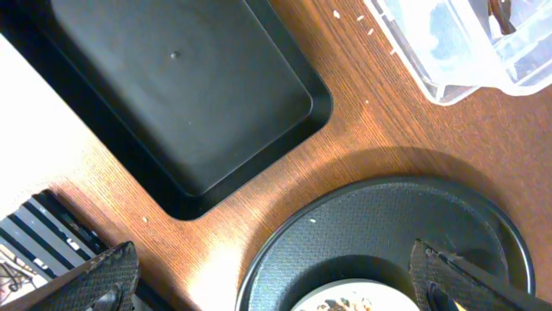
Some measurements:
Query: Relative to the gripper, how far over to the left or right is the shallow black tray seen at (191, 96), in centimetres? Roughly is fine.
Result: Looks like 9 centimetres left.
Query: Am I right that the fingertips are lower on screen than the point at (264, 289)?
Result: No.
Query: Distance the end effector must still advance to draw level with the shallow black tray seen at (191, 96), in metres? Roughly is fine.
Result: Around 0.21 metres forward.
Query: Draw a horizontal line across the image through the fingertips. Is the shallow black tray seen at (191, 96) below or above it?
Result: The shallow black tray seen at (191, 96) appears above the fingertips in the image.
